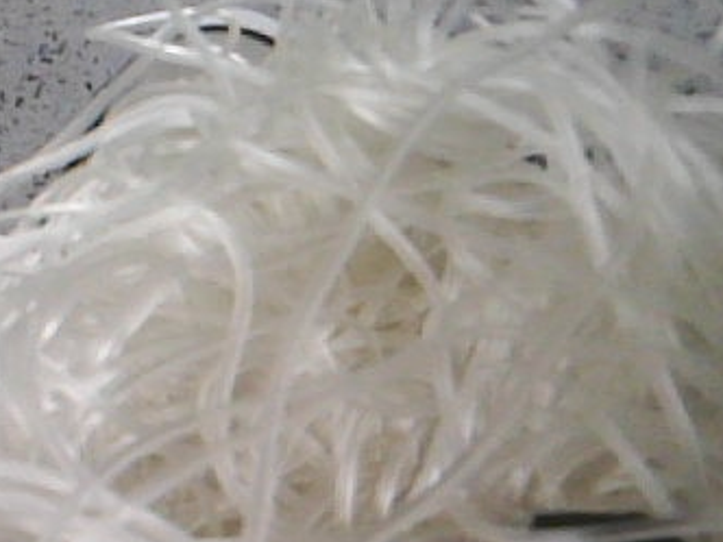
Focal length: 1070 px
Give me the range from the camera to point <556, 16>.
~0.223 m

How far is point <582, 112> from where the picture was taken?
~0.135 m

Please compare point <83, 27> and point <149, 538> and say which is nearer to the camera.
point <149, 538>

